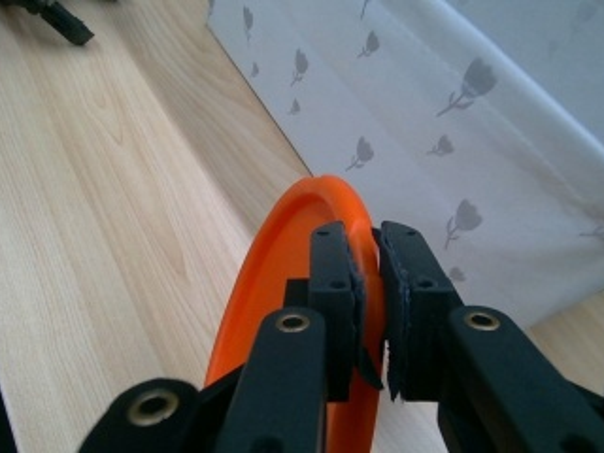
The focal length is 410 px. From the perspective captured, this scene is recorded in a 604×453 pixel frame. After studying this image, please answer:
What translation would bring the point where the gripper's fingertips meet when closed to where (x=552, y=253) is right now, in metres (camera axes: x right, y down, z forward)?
(0.111, 0.007, 0.088)

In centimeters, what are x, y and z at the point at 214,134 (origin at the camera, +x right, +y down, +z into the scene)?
(-8.2, -8.6, 39.3)

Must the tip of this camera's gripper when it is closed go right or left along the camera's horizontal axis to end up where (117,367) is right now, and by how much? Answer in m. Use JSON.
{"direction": "left", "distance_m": 0.133}

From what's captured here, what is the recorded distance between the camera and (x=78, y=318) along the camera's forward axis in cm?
28.2

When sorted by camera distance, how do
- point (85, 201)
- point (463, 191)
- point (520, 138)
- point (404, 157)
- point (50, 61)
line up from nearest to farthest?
point (520, 138) < point (463, 191) < point (404, 157) < point (85, 201) < point (50, 61)

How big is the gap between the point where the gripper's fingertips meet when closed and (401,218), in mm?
184

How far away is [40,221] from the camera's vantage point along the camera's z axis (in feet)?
1.037

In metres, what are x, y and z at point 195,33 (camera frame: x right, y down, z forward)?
(-0.120, -0.221, 0.475)

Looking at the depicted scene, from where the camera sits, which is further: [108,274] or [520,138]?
[108,274]

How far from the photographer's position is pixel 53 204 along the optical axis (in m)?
0.325

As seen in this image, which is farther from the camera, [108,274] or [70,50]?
[70,50]

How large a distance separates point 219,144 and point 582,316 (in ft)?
1.202

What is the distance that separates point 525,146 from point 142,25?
43.5 cm

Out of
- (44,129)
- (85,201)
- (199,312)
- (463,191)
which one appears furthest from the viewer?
(44,129)

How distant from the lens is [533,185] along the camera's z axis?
19.2cm

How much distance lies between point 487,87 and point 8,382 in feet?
1.042

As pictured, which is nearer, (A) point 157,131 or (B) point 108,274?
(B) point 108,274

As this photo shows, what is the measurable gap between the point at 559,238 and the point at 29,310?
12.64 inches

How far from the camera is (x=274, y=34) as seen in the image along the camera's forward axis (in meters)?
0.354

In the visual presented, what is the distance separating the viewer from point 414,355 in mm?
78

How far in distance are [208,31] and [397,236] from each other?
1.504ft

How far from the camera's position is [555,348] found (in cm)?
33.0

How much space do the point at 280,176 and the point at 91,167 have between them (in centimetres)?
15.7

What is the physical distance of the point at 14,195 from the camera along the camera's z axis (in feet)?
1.063

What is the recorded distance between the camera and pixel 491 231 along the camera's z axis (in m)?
0.223

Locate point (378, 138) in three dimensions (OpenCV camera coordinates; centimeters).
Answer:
(5.3, -6.1, 28.0)

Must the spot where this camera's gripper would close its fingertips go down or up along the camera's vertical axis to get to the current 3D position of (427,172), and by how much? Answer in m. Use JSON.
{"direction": "up", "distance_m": 0.040}
